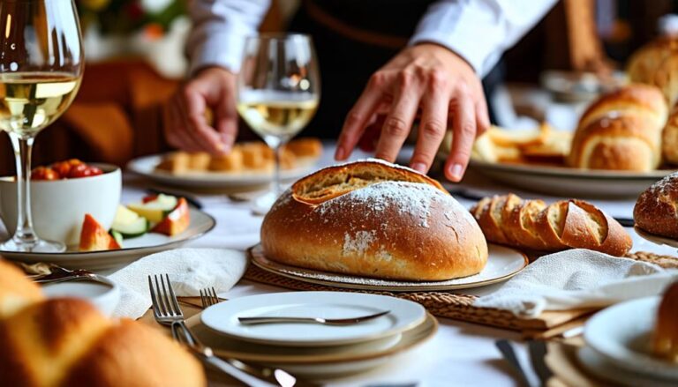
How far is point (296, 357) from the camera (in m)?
0.79
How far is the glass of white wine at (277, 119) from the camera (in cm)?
181.0
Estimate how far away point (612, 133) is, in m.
1.84
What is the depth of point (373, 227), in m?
1.08
